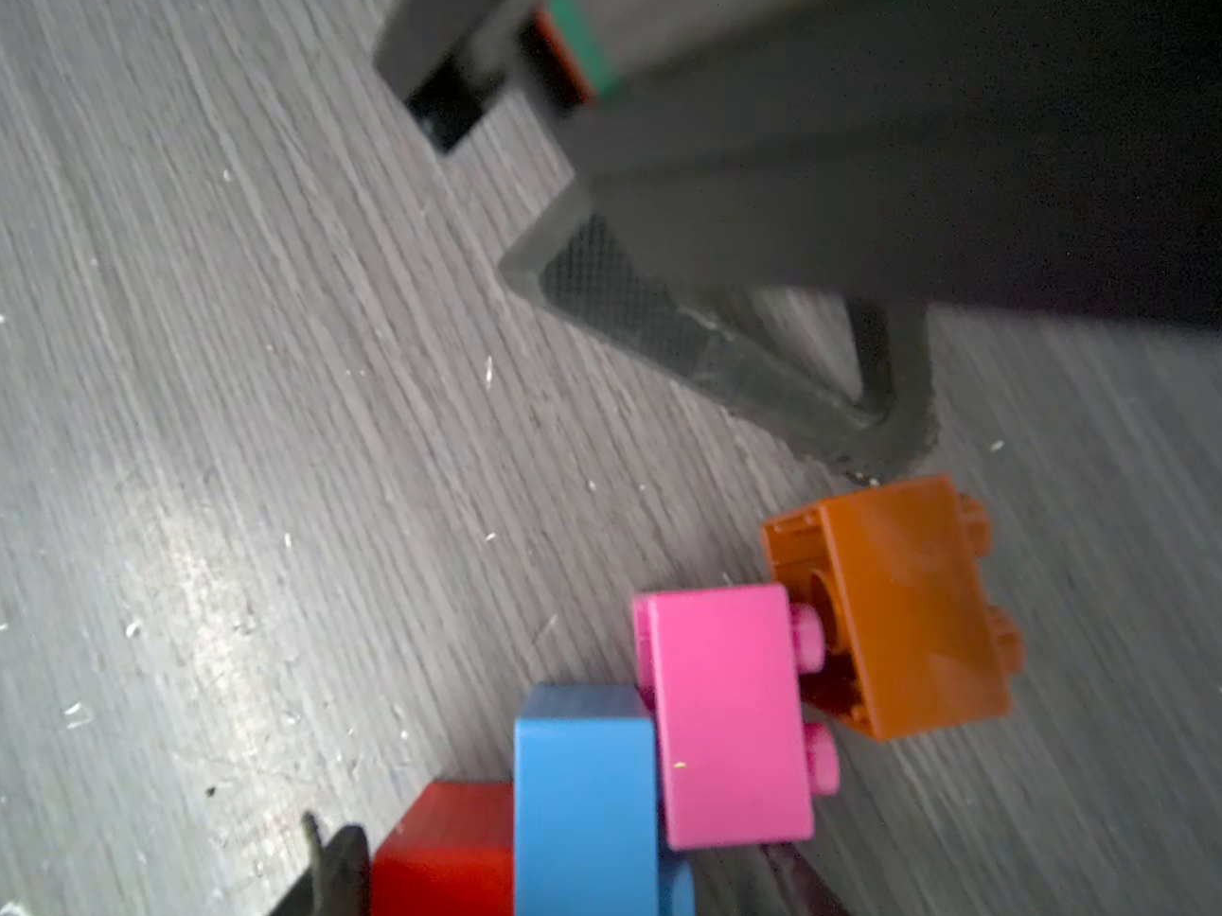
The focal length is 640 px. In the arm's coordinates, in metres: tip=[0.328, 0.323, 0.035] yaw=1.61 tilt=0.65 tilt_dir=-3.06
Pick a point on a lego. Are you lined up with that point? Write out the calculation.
Lego: pixel (717, 714)
Spot straight below the gripper: (584, 854)
Error right in the picture: about 0.018 m
Error up in the picture: about 0.021 m
Picture right, in the arm's axes = (cos(yaw), sin(yaw)) = (cos(1.61), sin(1.61)) = (-0.039, 0.999)
Picture up, in the arm's axes = (-sin(yaw), cos(yaw)) = (-0.999, -0.039)
Move = error right * picture right + error up * picture up = 0.018 * (-0.039, 0.999) + 0.021 * (-0.999, -0.039) = (-0.022, 0.017) m
Goal = tip + move = (0.328, 0.323) + (-0.022, 0.017) = (0.306, 0.340) m
Length of the move = sqrt((-0.022)^2 + 0.017^2) = 0.028 m
Lined up (within 0.02 m)? 0.028 >= 0.02, so no
